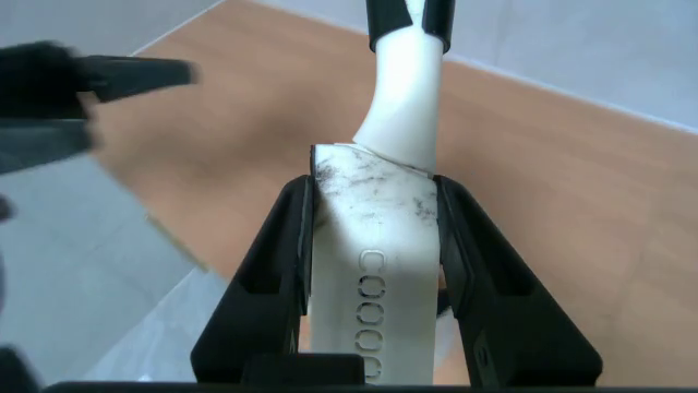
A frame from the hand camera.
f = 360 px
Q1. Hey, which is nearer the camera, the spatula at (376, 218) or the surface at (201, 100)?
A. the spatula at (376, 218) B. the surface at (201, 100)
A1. A

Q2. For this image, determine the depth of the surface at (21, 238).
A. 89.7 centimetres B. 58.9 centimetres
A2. A

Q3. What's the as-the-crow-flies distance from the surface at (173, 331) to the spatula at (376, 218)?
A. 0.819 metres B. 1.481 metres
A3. B

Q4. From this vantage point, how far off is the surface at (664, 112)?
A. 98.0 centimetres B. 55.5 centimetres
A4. B

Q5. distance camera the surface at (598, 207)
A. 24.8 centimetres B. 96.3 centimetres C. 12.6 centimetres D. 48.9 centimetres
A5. D

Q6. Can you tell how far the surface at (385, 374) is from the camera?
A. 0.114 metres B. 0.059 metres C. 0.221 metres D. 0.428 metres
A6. A

